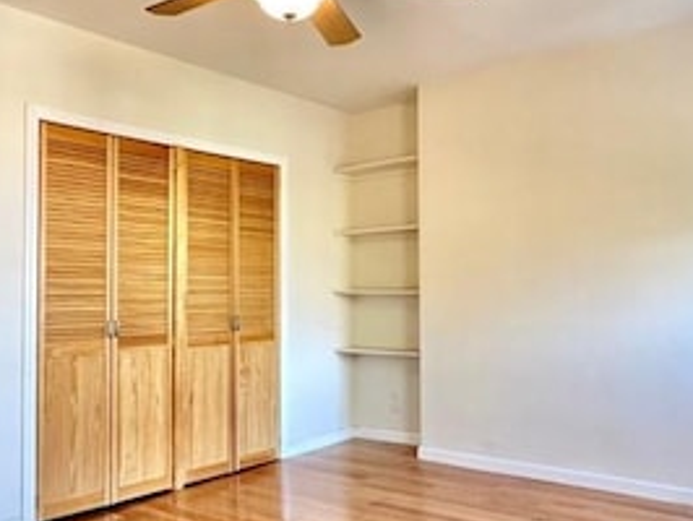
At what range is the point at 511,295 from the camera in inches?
164

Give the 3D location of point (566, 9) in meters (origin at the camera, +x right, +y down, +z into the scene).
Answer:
(1.17, -1.30, 3.39)

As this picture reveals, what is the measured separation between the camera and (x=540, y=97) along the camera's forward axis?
4.08 metres

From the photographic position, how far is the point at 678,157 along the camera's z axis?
3525 mm

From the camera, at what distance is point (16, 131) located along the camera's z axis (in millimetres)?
3510

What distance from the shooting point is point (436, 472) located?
421 cm

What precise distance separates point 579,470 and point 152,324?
8.78 ft

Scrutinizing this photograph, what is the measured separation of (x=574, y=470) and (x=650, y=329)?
0.97 meters

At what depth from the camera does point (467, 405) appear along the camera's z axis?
4358mm

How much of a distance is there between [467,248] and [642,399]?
1443 mm

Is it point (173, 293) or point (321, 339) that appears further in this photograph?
point (321, 339)

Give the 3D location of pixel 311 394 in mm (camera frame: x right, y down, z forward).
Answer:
(-220, 1012, 5015)

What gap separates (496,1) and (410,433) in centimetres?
314

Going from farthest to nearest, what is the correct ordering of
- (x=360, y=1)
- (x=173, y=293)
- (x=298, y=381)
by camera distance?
(x=298, y=381) > (x=173, y=293) > (x=360, y=1)

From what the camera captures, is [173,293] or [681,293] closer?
[681,293]

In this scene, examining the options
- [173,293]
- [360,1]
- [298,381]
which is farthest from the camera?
[298,381]

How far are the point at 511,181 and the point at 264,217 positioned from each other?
172cm

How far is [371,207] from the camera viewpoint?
5.31 m

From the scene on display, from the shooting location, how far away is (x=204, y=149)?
434cm

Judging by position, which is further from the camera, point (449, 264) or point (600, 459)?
point (449, 264)

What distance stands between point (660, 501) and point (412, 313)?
86.3 inches

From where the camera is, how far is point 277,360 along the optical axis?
15.6 ft

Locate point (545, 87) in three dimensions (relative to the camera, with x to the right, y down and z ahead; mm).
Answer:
(1265, -1068, 4057)
